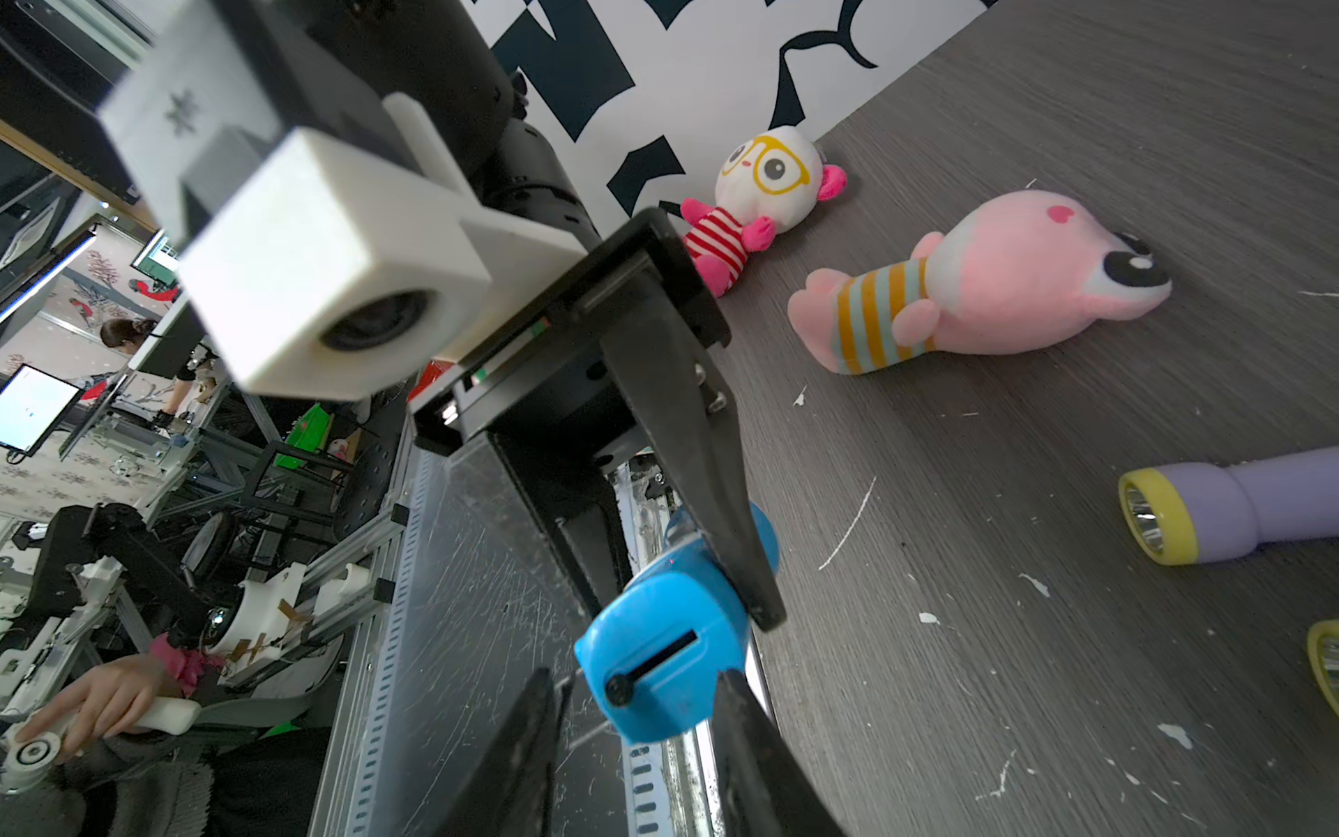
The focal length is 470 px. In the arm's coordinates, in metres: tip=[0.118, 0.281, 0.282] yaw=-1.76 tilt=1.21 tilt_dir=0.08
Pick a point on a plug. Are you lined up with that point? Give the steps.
Plug: at (660, 660)
Going straight down, the gripper lands at: (667, 695)
Gap right in the picture ≈ -0.001 m
Gap up in the picture ≈ 0.006 m
Picture right, in the arm's axes = (cos(yaw), sin(yaw)) = (cos(-1.76), sin(-1.76)) = (-0.188, -0.982)
Picture up, in the arm's axes = (-sin(yaw), cos(yaw)) = (0.982, -0.188)
Move = gap right × picture right + gap up × picture up = -0.001 × (-0.188, -0.982) + 0.006 × (0.982, -0.188) = (0.006, 0.000) m
Goal = tip + move = (0.118, 0.281) + (0.006, 0.000) = (0.124, 0.281) m
Length of the move = √(0.006² + 0.000²) = 0.006 m
Lined up (within 0.02 m)? 0.006 < 0.02, so yes
